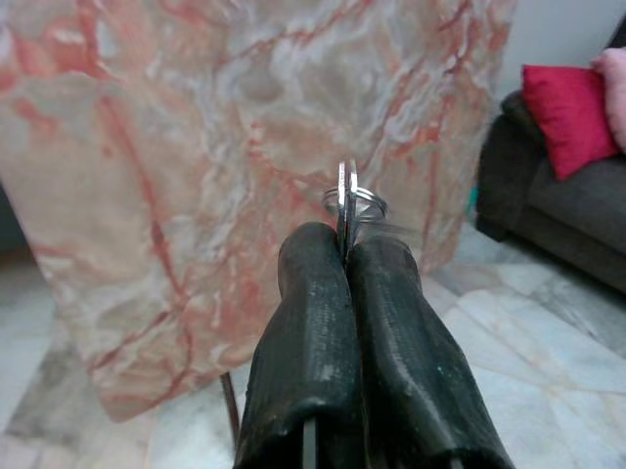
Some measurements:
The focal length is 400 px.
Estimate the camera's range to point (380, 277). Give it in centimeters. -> about 7.5 cm
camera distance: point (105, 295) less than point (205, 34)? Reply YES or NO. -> NO
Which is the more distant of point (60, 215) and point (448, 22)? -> point (448, 22)
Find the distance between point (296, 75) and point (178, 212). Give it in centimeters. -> about 25.7 cm
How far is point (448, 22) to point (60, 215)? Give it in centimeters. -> about 67.2 cm
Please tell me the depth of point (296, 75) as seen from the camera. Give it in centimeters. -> about 56.4 cm
